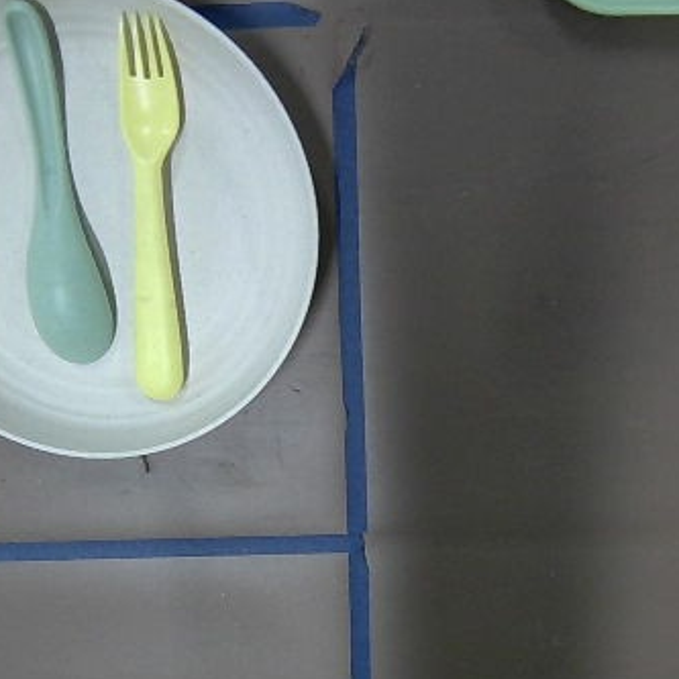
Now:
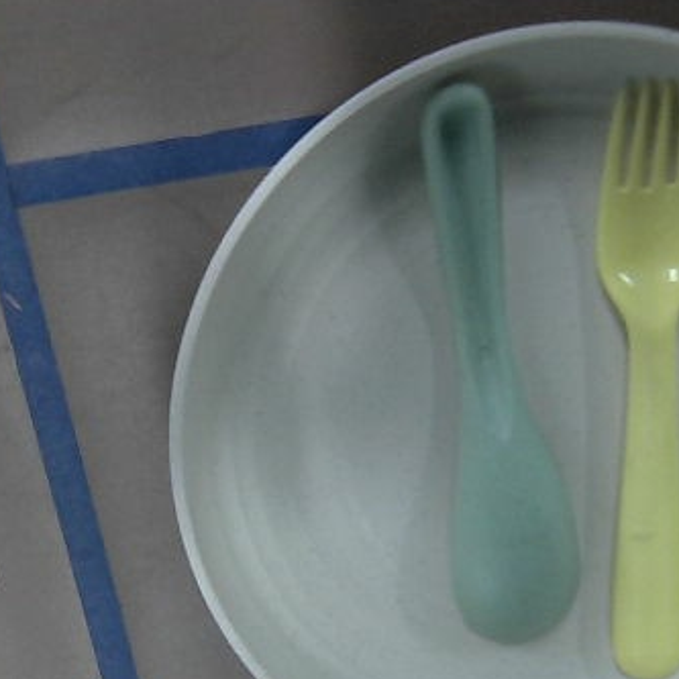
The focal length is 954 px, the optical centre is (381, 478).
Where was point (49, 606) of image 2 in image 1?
out of view
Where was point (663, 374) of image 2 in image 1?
[152, 193]
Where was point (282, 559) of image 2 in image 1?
out of view
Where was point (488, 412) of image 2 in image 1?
[54, 207]
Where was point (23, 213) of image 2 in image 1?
out of view
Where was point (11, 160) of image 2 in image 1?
out of view
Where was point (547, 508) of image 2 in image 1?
[88, 272]
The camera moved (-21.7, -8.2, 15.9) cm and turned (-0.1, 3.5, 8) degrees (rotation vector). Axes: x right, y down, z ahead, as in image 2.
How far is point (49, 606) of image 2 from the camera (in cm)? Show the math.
Match in image 1: out of view, so can't triangulate
Depth by eye ~ 27.4 cm
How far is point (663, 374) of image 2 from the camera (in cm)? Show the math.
Match in image 1: (152, 193)
Lens distortion: small
Corrected for the turn = (152, 193) rotated by (0.1, -3.5, -8) degrees = (51, 225)
Parallax in x = 51 - 663 = -612 px
Pixels from centre = 51 - 381 = -330 px
Depth = (focal length * move right - pixels from centre * move ahead) / parallax = (954 * (-21.7) - (-330) * 15.9) / (-612) = (-20701.8 - (-5247)) / (-612) = -15454.8 / (-612) = 25.3 cm
